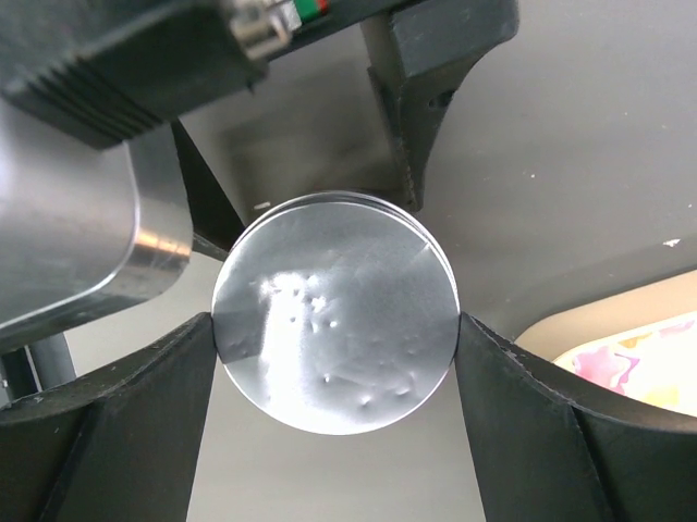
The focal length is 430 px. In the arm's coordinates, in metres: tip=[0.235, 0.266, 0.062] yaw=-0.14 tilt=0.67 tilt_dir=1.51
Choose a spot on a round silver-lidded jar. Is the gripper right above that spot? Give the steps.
Round silver-lidded jar: at (338, 307)
Spot straight below the gripper: (337, 322)
Gap right in the image ≈ 0.002 m
Gap up in the image ≈ 0.009 m
Image right, in the arm's axes = (cos(yaw), sin(yaw)) = (cos(-0.14), sin(-0.14)) = (0.990, -0.140)
Image up, in the arm's axes = (-sin(yaw), cos(yaw)) = (0.140, 0.990)
Move = gap right × image right + gap up × image up = 0.002 × (0.990, -0.140) + 0.009 × (0.140, 0.990) = (0.003, 0.009) m
New position = tip + move = (0.235, 0.266) + (0.003, 0.009) = (0.238, 0.275) m
Length of the move = √(0.003² + 0.009²) = 0.009 m
Lined up (within 0.02 m)? 0.009 < 0.02, so yes
